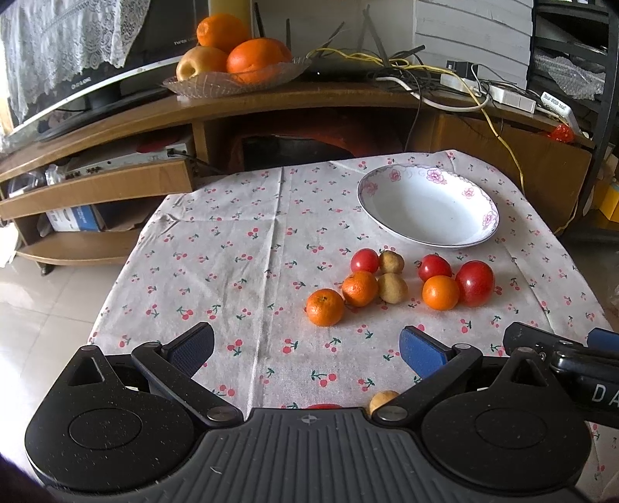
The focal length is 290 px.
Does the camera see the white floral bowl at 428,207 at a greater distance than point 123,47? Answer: No.
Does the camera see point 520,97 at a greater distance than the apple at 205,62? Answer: Yes.
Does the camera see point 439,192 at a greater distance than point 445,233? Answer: Yes.
